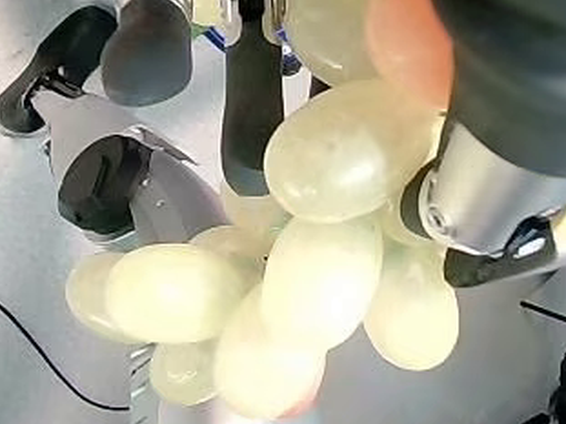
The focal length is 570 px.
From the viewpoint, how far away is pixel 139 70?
0.408 feet

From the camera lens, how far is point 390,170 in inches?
4.03

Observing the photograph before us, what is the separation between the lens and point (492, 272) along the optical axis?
105 millimetres

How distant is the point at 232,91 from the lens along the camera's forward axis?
136 millimetres

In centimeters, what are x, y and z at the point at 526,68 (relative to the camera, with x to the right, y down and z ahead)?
(2.7, -1.6, 6.1)

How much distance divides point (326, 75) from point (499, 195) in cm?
5.3

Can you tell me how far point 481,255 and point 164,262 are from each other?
6.7 cm

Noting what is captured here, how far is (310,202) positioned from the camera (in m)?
0.108

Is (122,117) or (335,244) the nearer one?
(335,244)

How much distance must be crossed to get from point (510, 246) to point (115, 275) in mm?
83

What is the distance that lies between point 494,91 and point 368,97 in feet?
0.123

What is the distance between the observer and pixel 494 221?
0.091 m

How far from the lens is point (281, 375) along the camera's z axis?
0.125m

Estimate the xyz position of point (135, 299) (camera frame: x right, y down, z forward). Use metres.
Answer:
(-0.032, 0.019, 0.125)

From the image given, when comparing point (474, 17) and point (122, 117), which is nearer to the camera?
point (474, 17)

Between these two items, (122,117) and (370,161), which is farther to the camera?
(122,117)

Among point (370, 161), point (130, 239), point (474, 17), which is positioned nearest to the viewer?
point (474, 17)

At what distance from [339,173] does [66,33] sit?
70.8 centimetres

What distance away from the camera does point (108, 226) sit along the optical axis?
46.0 centimetres

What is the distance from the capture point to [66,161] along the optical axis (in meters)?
0.529

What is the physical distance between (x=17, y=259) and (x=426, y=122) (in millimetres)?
886

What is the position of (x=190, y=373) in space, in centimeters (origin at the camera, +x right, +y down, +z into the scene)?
(-2.2, 3.8, 13.7)

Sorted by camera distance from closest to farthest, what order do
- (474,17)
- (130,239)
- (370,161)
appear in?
(474,17)
(370,161)
(130,239)
